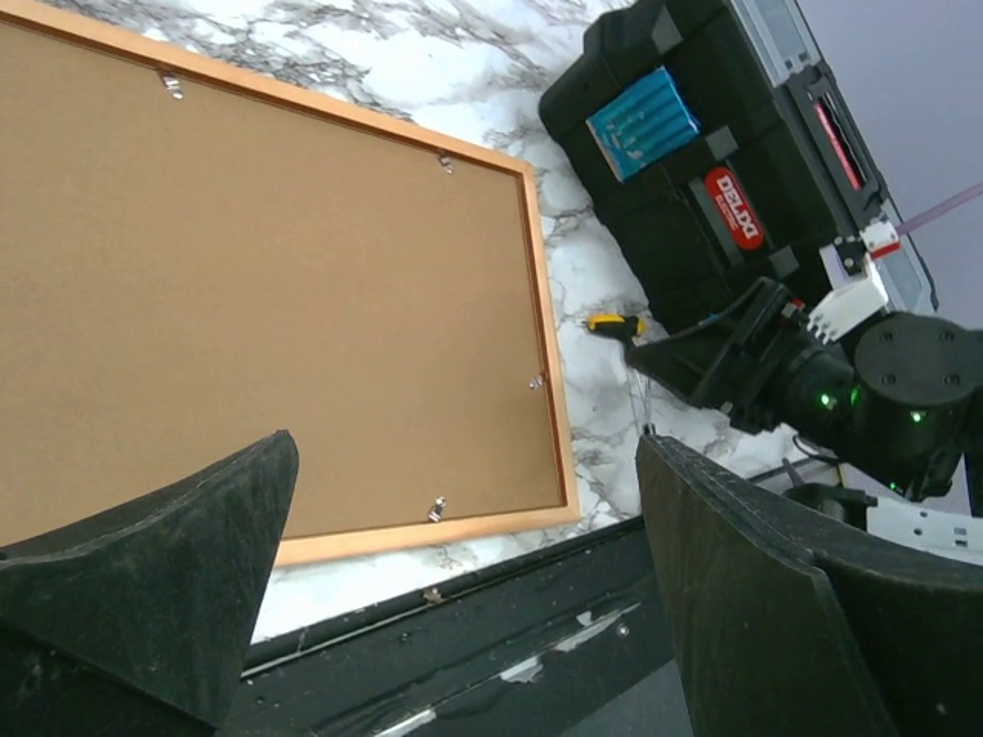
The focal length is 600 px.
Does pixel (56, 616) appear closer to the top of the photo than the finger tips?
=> no
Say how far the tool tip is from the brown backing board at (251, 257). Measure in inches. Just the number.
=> 12.5
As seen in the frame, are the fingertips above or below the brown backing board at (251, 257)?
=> below
